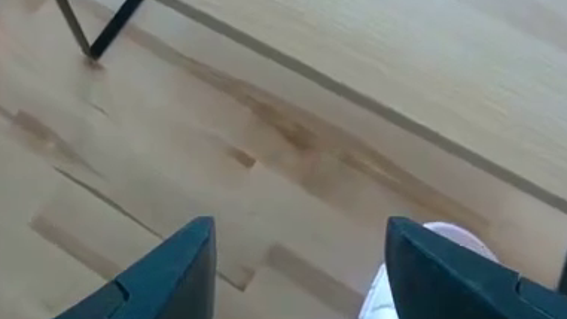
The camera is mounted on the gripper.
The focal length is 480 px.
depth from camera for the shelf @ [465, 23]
~25.4 cm
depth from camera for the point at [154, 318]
~6.1 cm
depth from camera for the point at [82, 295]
~33.1 cm
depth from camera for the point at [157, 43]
~39.5 cm
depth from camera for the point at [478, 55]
~24.9 cm
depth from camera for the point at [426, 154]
~39.0 cm
